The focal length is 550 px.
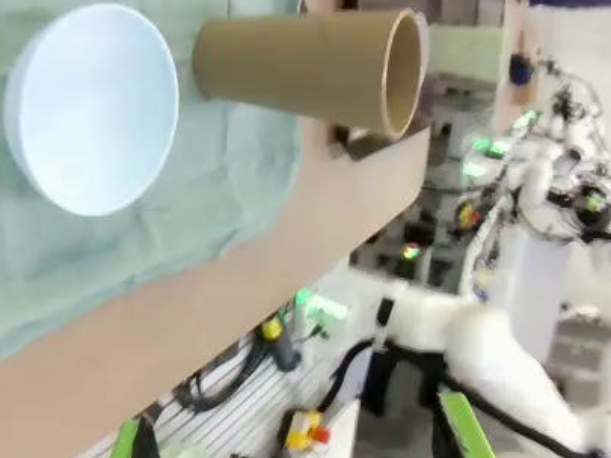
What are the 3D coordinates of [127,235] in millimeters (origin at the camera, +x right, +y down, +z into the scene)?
(-137, 5, 407)

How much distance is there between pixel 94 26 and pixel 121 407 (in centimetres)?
35.5

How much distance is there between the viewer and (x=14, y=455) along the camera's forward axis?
363 mm

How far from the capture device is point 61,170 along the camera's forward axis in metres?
0.289

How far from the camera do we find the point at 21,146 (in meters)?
0.249

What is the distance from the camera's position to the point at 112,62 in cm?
30.1

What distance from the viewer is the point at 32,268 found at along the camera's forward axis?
32.5 cm

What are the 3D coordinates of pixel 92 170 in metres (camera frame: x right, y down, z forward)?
(-0.127, -0.035, 0.309)

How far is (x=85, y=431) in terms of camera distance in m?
0.440

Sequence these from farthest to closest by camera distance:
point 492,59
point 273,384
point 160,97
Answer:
point 273,384 → point 492,59 → point 160,97

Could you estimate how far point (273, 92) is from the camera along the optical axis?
386 mm

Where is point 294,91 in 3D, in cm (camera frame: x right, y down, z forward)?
(-0.7, -9.6, 37.4)

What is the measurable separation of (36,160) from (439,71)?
27.23 inches

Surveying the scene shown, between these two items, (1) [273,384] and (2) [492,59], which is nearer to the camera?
(2) [492,59]

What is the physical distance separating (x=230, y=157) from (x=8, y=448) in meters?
0.313

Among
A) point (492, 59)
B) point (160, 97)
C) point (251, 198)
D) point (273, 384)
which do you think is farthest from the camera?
point (273, 384)

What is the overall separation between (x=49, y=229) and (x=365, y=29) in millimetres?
250

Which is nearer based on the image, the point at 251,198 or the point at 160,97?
the point at 160,97

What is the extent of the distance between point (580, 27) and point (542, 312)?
2.163 m

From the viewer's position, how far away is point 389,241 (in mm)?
3086

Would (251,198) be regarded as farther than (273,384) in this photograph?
No

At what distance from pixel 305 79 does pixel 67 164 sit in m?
0.169

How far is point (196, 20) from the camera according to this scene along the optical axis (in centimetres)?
41.9
